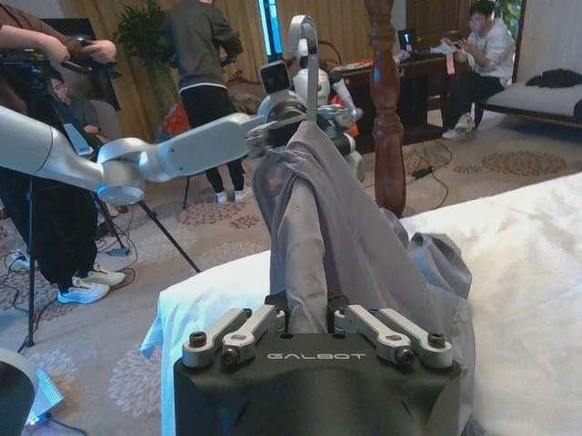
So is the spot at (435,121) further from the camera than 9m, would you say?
No.

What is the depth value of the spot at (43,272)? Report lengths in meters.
1.81m.

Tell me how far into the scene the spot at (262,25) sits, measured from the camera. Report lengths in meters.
4.69m.

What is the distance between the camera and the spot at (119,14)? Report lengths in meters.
4.08m.

